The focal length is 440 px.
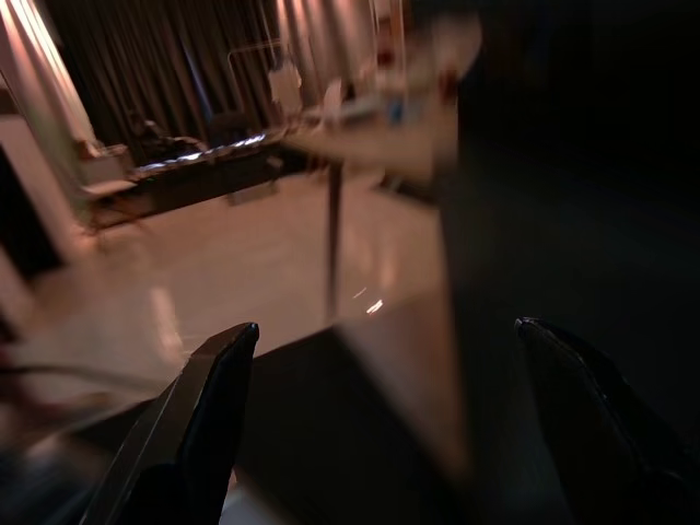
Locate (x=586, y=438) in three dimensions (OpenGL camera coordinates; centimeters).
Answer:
(4.2, -3.2, -7.9)

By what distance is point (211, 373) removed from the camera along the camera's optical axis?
83mm

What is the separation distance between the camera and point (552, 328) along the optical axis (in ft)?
0.319

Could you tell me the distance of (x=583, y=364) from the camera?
83mm

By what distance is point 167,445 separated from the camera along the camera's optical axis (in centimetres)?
6.9

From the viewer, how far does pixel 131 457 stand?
0.069m

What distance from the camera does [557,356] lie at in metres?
0.092

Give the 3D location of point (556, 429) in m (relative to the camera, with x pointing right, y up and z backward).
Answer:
(0.042, -0.035, -0.091)

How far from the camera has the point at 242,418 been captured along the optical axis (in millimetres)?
92

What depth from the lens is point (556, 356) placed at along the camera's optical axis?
0.093 m

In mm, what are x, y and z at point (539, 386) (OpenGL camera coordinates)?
(43, -29, -100)

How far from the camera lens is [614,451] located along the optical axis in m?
0.072
